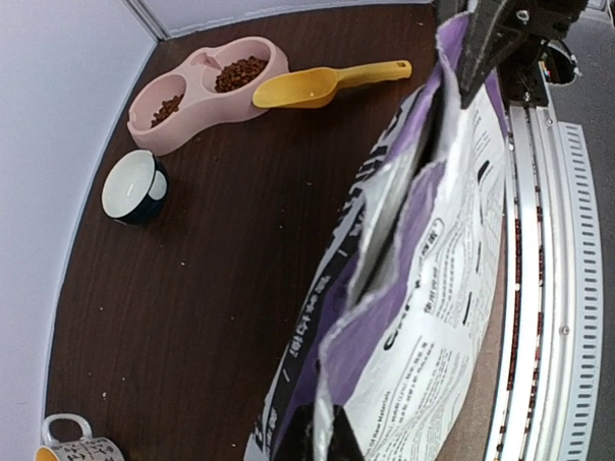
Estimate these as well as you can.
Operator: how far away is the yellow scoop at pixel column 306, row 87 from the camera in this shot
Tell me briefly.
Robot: About 45.0 centimetres.
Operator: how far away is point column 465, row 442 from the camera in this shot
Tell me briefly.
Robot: About 28.9 centimetres.
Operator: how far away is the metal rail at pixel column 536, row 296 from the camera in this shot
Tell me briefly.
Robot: About 31.8 centimetres.
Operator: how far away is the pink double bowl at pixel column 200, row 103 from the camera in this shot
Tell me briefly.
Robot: About 49.1 centimetres.
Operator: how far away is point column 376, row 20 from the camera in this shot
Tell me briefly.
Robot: About 52.3 centimetres.
